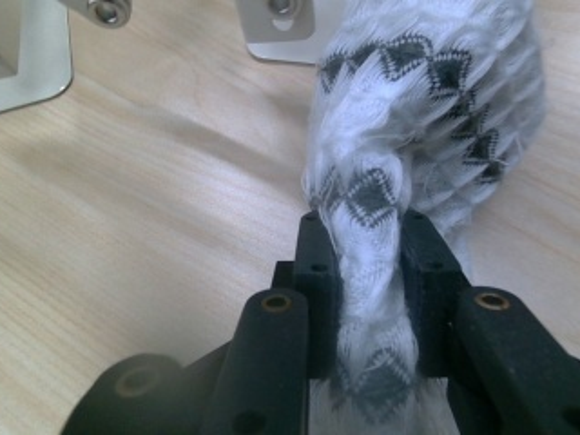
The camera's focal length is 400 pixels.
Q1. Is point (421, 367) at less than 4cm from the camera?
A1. No

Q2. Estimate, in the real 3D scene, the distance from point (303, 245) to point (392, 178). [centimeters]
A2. 2.4

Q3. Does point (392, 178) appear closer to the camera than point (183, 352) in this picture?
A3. Yes

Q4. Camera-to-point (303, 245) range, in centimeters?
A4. 8.6

